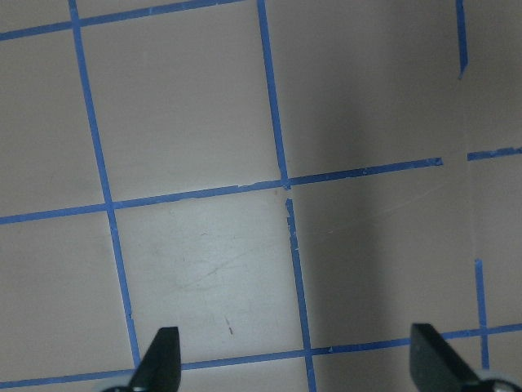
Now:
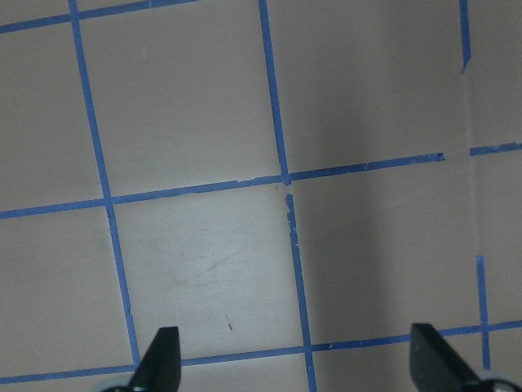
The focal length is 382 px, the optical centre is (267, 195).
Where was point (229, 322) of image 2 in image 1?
[230, 326]
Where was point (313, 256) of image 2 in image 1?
[313, 260]
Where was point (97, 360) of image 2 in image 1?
[98, 364]
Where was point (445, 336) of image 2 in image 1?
[445, 338]
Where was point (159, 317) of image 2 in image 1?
[160, 321]
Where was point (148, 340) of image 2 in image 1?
[148, 342]
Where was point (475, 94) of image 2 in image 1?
[472, 99]
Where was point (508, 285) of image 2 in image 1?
[507, 288]
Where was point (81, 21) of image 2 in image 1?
[82, 28]
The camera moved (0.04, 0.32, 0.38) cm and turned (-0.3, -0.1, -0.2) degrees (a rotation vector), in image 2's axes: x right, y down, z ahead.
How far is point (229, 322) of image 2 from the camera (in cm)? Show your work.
Same point in image 1: (230, 326)
Lens distortion: small
Corrected for the turn = (230, 326) rotated by (0.3, 0.1, 0.2) degrees = (230, 324)
Disparity in y = 324 - 322 = 2 px, too small to triangulate
Depth ≈ 52.9 cm
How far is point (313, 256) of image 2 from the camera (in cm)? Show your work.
Same point in image 1: (313, 260)
Lens distortion: small
Corrected for the turn = (313, 260) rotated by (0.3, 0.1, 0.2) degrees = (313, 258)
Disparity in y = 258 - 256 = 2 px, too small to triangulate
Depth ≈ 50.9 cm
